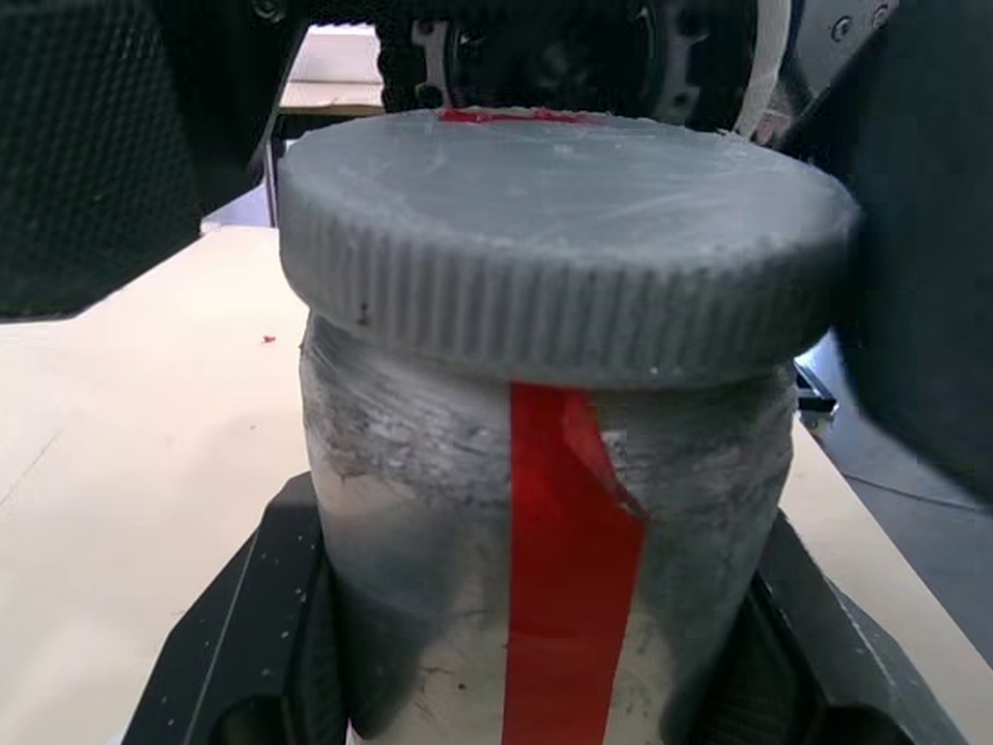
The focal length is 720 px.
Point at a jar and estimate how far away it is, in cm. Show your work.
Location: (546, 617)
Edges: (316, 491), (780, 491)
Apparent span = 780 - 316 = 464 px
Real span ≈ 4.1 cm
Depth = focal length * real span / apparent span = 720 * 4.1 / 464 = 6.4 cm
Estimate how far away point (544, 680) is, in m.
0.062
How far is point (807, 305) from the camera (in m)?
0.054
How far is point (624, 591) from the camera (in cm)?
5.8
